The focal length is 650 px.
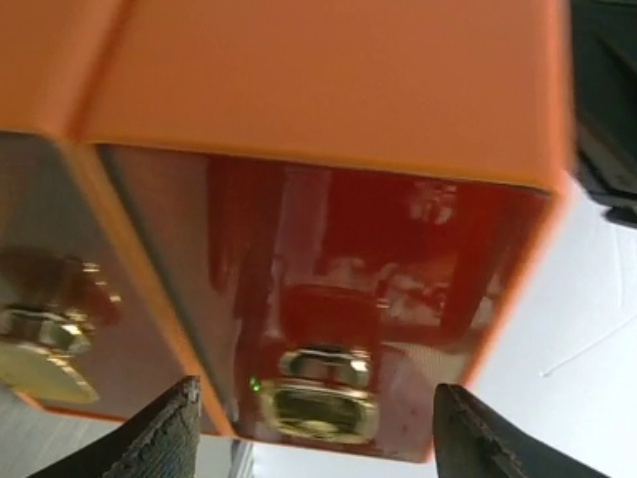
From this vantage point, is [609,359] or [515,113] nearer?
[515,113]

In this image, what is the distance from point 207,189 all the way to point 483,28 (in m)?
0.05

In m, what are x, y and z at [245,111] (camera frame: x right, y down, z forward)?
(-0.010, -0.018, 0.097)

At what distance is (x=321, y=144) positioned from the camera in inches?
3.67

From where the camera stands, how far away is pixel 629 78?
0.20 m

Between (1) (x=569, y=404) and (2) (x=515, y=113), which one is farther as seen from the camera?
(1) (x=569, y=404)

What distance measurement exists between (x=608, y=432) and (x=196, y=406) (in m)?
0.65

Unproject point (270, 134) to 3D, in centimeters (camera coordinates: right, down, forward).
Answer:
(-0.7, -1.5, 9.5)

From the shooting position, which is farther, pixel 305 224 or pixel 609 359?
pixel 609 359

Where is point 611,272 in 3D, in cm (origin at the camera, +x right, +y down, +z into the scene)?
(26.8, 3.0, 58.6)

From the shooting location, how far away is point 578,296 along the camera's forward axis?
0.60 m

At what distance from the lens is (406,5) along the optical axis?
105 mm

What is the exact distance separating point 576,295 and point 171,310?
0.53 m

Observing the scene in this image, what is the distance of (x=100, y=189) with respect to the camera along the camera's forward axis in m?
0.11

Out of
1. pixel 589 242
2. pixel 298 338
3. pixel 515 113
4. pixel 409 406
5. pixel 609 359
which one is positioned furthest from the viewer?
pixel 609 359

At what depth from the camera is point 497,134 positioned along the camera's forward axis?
9.3 cm

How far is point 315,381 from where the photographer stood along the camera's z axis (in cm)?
15.3

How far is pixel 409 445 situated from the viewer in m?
0.20

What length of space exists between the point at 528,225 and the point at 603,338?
0.58m

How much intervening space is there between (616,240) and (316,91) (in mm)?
546

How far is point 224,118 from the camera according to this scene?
0.10 metres

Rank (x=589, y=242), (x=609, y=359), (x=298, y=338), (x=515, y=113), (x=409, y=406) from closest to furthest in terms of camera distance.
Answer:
(x=515, y=113), (x=298, y=338), (x=409, y=406), (x=589, y=242), (x=609, y=359)

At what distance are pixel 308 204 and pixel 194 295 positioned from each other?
0.05m
